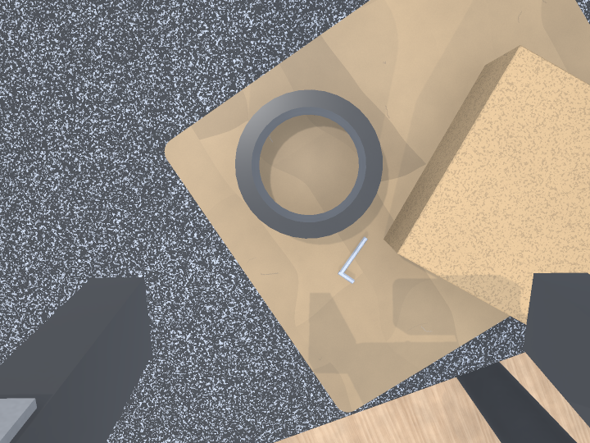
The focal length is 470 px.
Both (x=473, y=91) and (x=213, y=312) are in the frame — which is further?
(x=213, y=312)

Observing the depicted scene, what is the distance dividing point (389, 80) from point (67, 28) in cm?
24.5

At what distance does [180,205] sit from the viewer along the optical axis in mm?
368

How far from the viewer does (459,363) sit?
0.376 metres

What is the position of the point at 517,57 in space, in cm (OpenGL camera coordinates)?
(13.6, 10.0, -28.8)

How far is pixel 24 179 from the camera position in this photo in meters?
0.370

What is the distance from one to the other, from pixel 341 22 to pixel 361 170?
0.111 m

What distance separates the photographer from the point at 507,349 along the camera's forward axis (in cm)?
37.3

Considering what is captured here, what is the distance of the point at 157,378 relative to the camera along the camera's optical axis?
0.386 meters

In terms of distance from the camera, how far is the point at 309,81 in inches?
13.89

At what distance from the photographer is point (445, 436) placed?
1.149 metres

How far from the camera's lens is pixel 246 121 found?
35.8cm

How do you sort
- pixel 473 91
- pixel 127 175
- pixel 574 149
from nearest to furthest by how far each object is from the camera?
pixel 574 149
pixel 473 91
pixel 127 175

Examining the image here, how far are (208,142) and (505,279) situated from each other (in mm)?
231

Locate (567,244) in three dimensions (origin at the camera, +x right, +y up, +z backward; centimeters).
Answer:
(17.3, -1.4, -30.1)

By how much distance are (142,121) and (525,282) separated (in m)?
0.296
